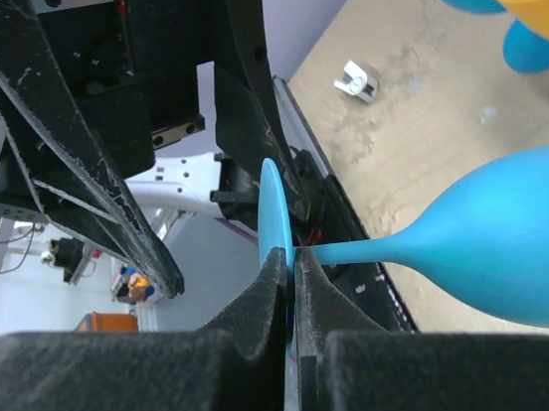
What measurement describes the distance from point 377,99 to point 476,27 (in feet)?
0.45

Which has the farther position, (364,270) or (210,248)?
(210,248)

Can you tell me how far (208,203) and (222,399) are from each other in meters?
0.44

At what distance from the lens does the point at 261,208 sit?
0.18 metres

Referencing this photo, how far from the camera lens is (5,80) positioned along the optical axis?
0.15 m

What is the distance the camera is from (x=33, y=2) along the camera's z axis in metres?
0.16

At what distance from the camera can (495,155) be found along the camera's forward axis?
1.281 feet

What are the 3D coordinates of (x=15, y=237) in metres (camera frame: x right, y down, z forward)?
(-0.662, 0.083, 1.131)

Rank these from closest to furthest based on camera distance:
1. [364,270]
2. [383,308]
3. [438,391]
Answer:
1. [438,391]
2. [383,308]
3. [364,270]

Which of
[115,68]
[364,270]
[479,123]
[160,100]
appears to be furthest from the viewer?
[364,270]

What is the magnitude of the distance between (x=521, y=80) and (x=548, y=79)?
0.02m

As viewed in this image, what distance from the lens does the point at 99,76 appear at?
0.643ft

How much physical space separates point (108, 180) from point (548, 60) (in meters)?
0.39

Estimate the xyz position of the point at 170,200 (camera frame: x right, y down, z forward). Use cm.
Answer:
(-11.4, -0.6, 48.3)

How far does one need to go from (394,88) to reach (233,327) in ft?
1.61

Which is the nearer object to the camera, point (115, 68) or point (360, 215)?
point (115, 68)

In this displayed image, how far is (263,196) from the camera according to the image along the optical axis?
17.8 cm

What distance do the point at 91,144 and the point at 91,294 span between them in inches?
115.04

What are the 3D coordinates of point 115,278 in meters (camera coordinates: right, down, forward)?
(-0.460, 0.213, 1.277)

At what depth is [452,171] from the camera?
1.394 ft

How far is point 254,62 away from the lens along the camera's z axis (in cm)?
20.4

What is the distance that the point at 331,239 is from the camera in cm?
53.5
